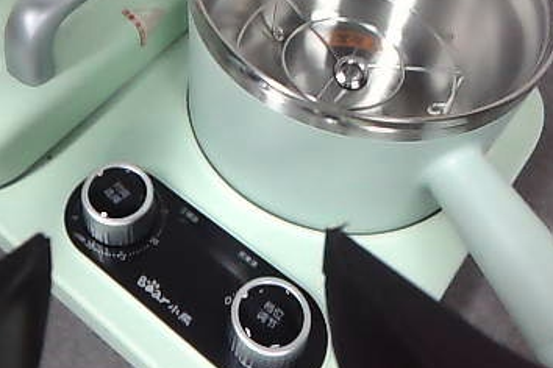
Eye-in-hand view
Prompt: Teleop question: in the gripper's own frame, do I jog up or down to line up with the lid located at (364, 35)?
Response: Down

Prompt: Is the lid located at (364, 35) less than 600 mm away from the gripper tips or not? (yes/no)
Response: Yes

